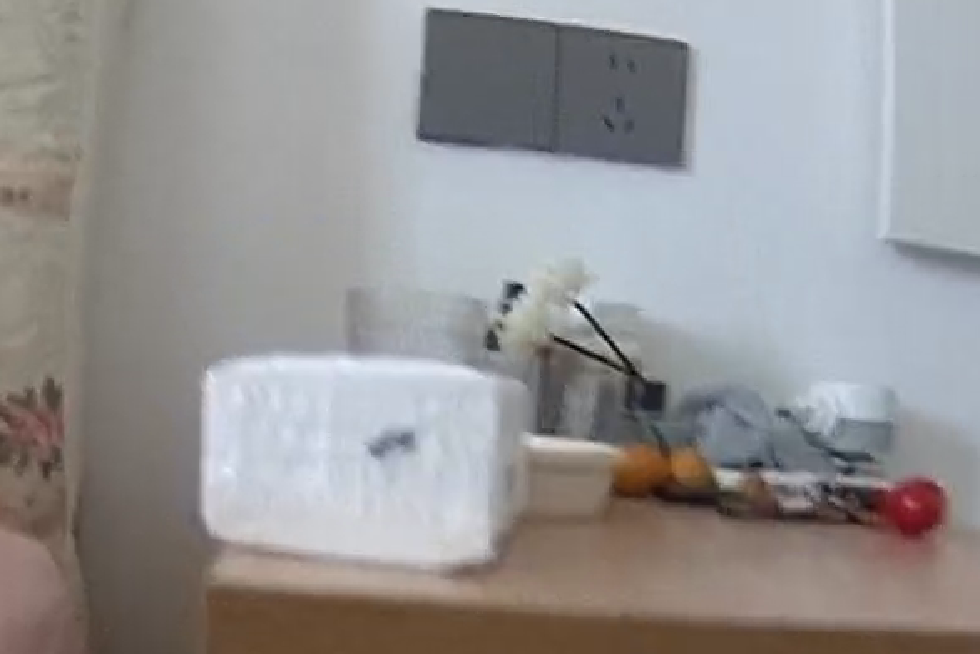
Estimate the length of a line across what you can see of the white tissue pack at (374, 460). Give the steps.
Actual span ~ 9.3 cm
Endpoints: (200, 445), (517, 473)
Apparent span = sqrt((517 - 200)**2 + (473 - 445)**2) = 318 px
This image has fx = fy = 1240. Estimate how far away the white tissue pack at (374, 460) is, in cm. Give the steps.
Depth = focal length * actual span / apparent span = 1240 * 9.3 / 318 = 36.3 cm
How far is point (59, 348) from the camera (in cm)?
63.2
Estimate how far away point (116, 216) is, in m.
0.723
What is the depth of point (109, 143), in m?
0.718
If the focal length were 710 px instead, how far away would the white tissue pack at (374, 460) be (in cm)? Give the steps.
Depth = focal length * actual span / apparent span = 710 * 9.3 / 318 = 20.8 cm
